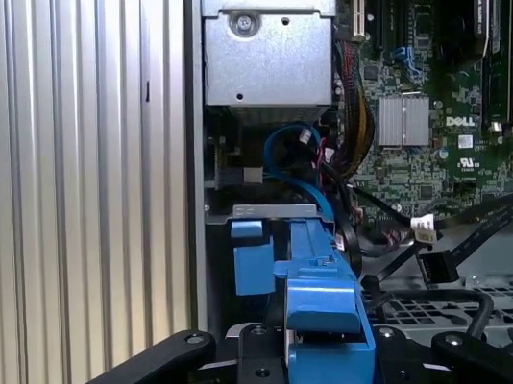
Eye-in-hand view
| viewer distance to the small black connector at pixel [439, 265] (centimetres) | 17.2 |
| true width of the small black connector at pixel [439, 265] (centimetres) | 1.4 |
